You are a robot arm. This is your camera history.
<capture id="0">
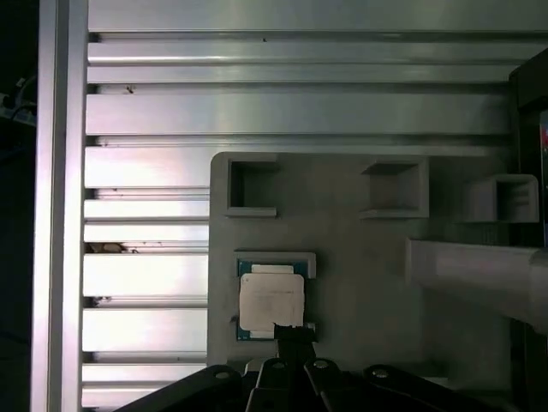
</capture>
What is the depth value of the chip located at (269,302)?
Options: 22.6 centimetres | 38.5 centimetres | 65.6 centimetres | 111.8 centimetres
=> 22.6 centimetres
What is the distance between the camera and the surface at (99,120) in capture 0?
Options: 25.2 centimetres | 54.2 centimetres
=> 25.2 centimetres
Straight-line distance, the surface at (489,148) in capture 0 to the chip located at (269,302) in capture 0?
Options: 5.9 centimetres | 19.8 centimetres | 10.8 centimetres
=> 19.8 centimetres
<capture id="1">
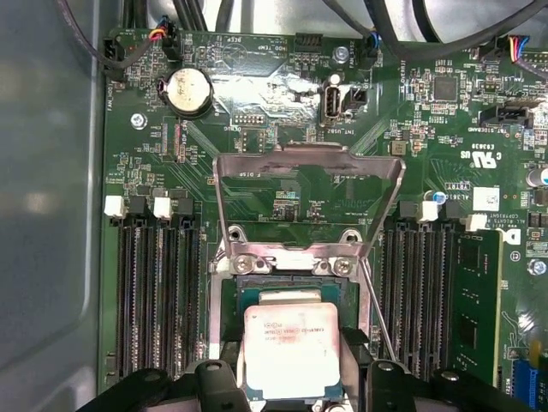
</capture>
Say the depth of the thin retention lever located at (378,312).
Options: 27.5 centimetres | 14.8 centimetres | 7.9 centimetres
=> 14.8 centimetres
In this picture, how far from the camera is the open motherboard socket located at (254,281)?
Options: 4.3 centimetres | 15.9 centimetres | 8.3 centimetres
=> 15.9 centimetres
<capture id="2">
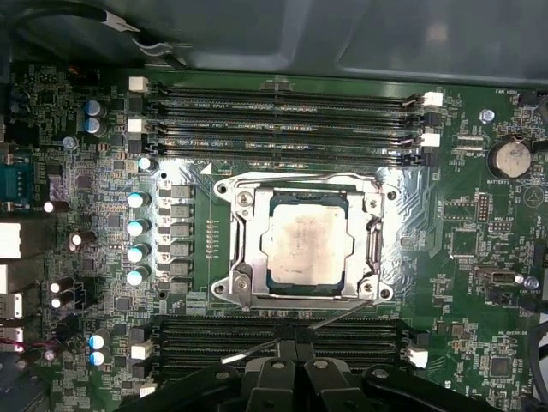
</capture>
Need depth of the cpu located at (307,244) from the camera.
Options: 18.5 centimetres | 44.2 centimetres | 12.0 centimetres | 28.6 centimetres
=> 18.5 centimetres
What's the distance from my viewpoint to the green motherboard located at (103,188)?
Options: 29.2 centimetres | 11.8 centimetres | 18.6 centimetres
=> 18.6 centimetres
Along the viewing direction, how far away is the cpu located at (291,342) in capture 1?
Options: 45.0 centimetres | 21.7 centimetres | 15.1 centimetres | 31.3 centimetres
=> 15.1 centimetres
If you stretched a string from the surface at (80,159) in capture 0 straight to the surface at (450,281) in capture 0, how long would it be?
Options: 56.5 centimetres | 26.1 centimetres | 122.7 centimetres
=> 26.1 centimetres
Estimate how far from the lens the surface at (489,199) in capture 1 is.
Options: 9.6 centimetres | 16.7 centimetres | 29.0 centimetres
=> 16.7 centimetres
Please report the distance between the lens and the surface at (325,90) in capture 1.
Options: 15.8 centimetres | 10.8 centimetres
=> 15.8 centimetres
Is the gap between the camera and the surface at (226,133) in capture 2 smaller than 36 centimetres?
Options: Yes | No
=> Yes
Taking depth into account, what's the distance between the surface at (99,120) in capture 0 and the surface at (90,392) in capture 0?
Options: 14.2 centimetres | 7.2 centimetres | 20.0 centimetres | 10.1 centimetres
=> 20.0 centimetres
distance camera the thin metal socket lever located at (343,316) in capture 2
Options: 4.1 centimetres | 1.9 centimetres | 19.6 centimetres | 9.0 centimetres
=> 19.6 centimetres
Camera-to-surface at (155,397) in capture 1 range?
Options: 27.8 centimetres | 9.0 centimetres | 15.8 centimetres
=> 9.0 centimetres
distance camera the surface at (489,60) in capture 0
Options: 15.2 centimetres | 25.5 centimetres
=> 25.5 centimetres
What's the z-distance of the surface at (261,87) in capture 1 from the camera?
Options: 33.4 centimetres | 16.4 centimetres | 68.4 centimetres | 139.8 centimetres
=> 16.4 centimetres
